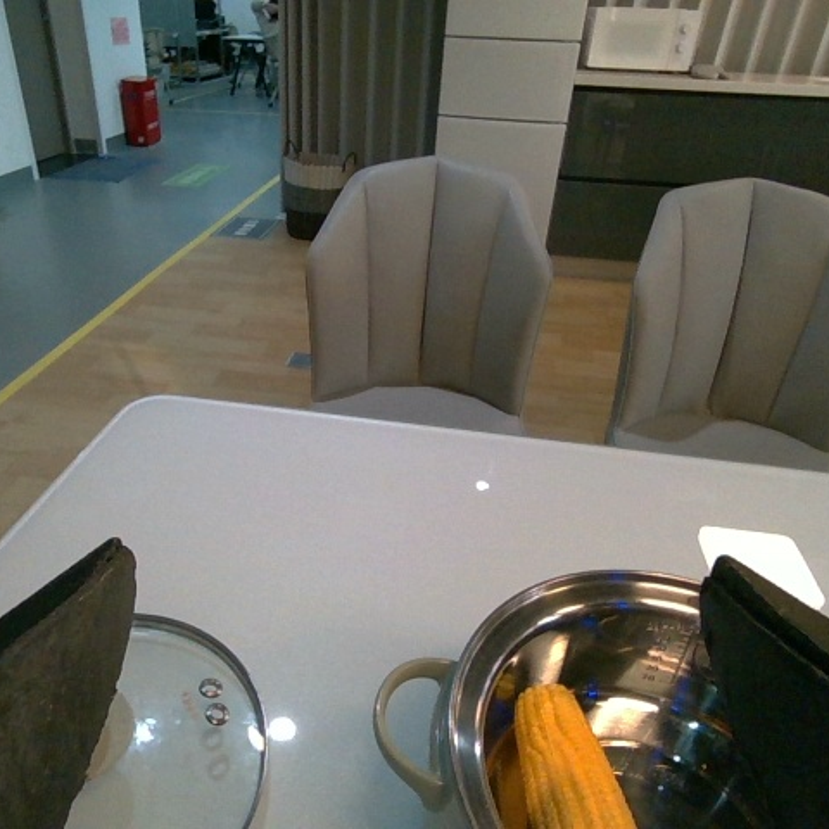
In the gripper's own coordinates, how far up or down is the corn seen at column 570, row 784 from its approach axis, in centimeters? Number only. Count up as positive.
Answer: -24.1
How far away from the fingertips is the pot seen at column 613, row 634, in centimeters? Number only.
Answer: 35.3
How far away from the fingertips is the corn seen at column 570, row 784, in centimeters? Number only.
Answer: 28.5
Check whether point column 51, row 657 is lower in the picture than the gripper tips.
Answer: yes
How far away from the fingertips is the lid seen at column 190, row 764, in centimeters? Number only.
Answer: 41.6
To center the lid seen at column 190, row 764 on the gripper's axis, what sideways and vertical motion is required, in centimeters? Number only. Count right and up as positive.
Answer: [-11.4, -34.6]
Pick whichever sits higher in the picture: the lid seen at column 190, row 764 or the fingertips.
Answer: the fingertips
